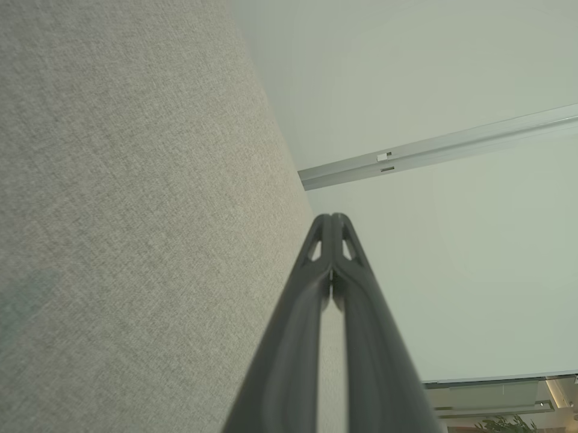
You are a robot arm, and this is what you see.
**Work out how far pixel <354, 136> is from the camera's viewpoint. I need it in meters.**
Its depth is about 0.672m.

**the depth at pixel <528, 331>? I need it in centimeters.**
I'd say 82.7cm.

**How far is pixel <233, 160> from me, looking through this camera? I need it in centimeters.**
I'd say 26.9cm.

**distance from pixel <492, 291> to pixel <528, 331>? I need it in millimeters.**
About 214mm, straight-line.

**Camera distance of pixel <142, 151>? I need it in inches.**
7.0in, roughly.

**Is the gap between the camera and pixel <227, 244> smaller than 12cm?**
no

